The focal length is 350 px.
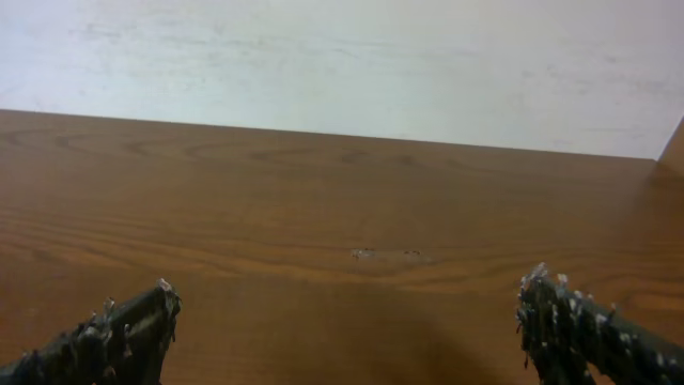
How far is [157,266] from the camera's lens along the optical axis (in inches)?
12.79

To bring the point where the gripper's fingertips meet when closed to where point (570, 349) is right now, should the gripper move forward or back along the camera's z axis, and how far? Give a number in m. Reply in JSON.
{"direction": "back", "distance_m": 0.020}

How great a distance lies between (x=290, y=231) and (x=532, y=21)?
0.472 meters

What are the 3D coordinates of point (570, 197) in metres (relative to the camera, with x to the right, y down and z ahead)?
(0.324, 0.009, 0.482)

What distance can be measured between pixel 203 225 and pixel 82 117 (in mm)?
413

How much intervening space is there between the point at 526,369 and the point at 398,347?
0.097 meters

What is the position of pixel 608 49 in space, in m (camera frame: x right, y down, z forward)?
(0.415, -0.217, 0.528)

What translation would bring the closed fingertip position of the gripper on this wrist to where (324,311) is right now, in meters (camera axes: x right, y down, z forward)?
(-0.012, 0.068, 0.199)

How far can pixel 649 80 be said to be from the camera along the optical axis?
1.796ft

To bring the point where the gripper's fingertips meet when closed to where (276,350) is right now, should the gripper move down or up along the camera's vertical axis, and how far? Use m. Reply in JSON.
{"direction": "down", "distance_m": 0.086}

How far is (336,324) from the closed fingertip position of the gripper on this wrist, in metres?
0.203

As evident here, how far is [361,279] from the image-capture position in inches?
12.91

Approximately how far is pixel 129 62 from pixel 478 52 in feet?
1.847

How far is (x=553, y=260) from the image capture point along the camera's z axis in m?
0.367

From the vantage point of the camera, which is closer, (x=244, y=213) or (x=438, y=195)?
(x=244, y=213)

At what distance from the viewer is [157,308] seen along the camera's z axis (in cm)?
8.7

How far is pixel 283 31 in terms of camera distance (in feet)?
1.755

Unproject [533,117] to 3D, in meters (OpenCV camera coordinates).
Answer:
(0.331, -0.125, 0.585)

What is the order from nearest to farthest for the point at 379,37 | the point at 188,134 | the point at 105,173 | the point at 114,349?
the point at 114,349
the point at 105,173
the point at 379,37
the point at 188,134

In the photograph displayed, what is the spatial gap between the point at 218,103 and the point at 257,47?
0.390ft

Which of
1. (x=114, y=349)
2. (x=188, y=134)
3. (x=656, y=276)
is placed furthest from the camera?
(x=188, y=134)

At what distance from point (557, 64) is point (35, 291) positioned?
0.711 meters

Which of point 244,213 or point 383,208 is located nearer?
point 244,213

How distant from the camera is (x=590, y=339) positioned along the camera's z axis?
6.9cm

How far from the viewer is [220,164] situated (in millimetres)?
499

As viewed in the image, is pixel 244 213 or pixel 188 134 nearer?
pixel 244 213

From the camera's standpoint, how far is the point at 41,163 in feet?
1.539
